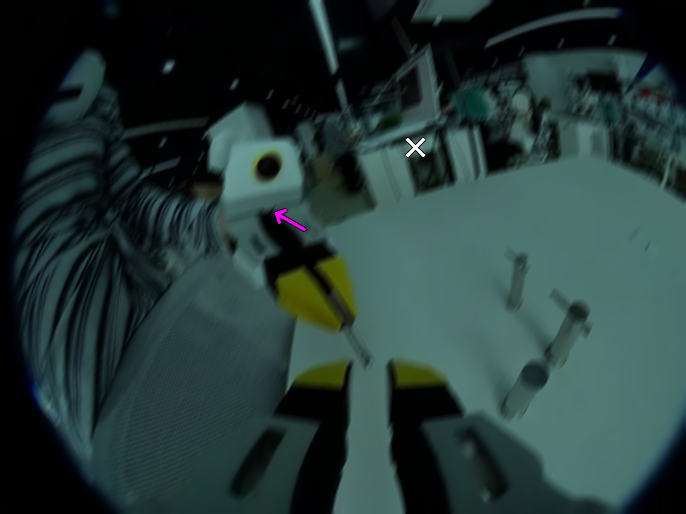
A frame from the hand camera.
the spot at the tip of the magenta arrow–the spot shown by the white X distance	1.992 m
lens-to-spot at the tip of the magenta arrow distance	0.191 m
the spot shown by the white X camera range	1.812 m
